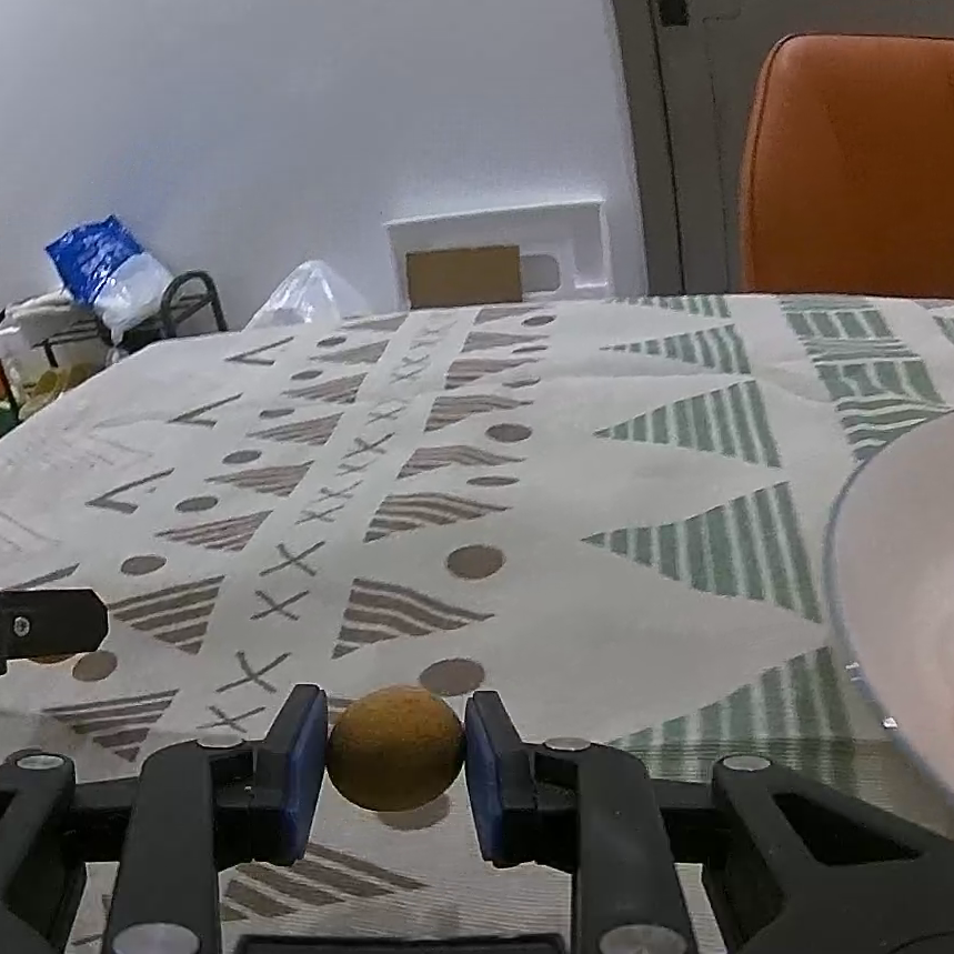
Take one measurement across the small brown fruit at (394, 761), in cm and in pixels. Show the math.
Actual span: about 2.0 cm
Edges: (394, 686), (394, 811)
Span in pixels = 811 - 686 = 125 px
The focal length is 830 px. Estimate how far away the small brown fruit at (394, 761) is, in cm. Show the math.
Depth = focal length * actual span / span in pixels = 830 * 2.0 / 125 = 13.3 cm
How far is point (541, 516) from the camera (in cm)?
28.3
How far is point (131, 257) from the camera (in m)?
1.857
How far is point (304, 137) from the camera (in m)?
1.665
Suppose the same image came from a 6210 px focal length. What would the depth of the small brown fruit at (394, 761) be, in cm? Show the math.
Depth = focal length * actual span / span in pixels = 6210 * 2.0 / 125 = 99.4 cm
